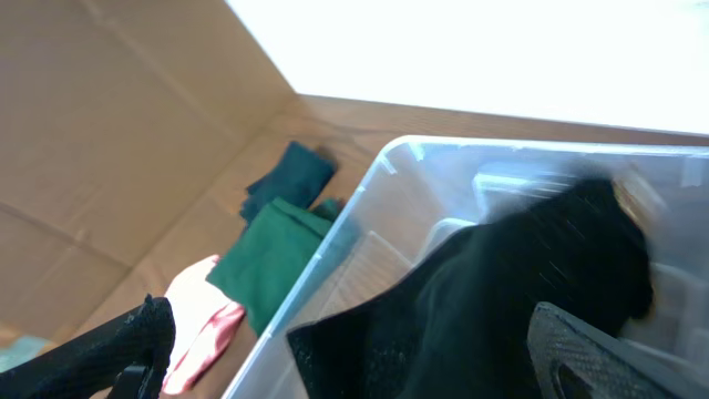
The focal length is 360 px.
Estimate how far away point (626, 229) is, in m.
0.251
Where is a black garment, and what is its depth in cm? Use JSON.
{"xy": [552, 243], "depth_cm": 25.2}
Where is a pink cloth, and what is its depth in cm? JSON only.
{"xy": [207, 315], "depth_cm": 50.9}
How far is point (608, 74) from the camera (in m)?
0.367
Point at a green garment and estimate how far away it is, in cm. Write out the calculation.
Pixel: (255, 275)
Edge pixels: (237, 301), (297, 208)
Apparent size = sqrt((297 - 237)^2 + (301 - 208)^2) = 111 px
Physical size ≈ 14.9 cm
Depth = focal length * physical size / apparent size = 360 * 14.9 / 111 = 48.3 cm
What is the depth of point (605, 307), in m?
0.247
